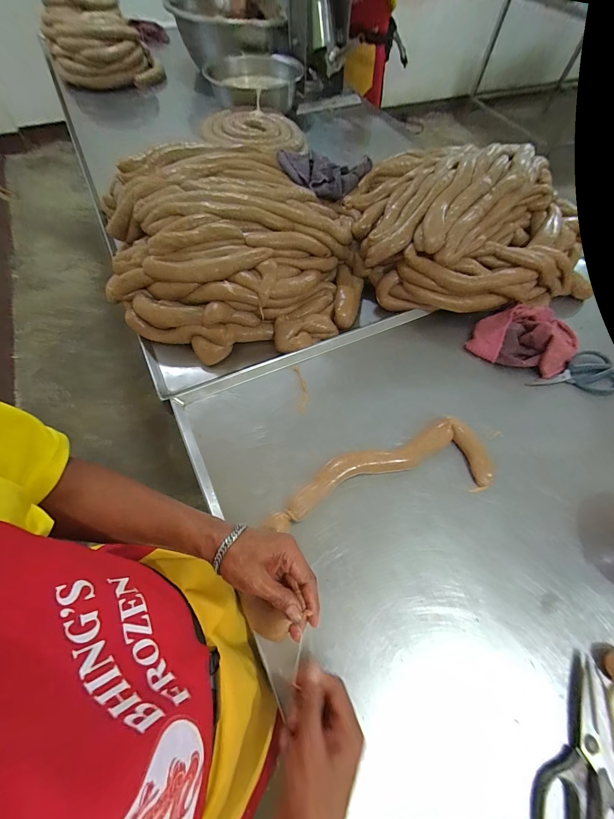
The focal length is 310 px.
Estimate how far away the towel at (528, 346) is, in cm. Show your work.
Opposite edges: (476, 324), (577, 353)
Physical span ≈ 21.0 cm
Span in pixels = √((577 − 476)² + (353 − 324)²) = 105 px
Depth = focal length × physical span / span in pixels = 310 × 21.0 / 105 = 62.0 cm
